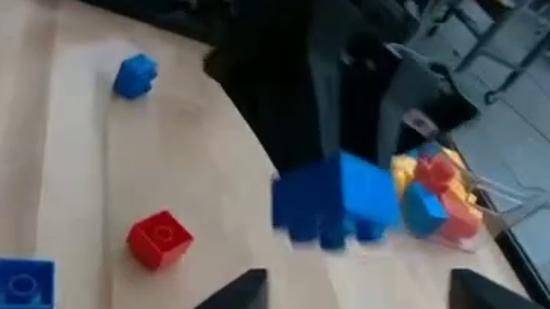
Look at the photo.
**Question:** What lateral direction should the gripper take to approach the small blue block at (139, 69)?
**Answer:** left

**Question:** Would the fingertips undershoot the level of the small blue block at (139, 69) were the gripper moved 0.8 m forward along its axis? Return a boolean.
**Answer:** False

